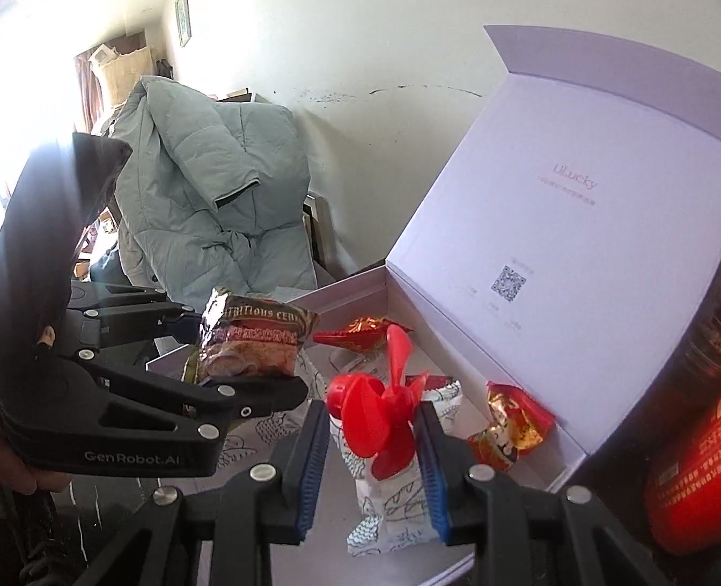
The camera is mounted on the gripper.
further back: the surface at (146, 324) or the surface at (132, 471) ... the surface at (146, 324)
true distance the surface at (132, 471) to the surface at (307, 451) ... 2.4 inches
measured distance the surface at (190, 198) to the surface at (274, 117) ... 11.1 inches
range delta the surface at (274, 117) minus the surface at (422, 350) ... 17.0 inches
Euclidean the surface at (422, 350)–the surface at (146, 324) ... 8.5 inches
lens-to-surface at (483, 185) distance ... 9.1 inches
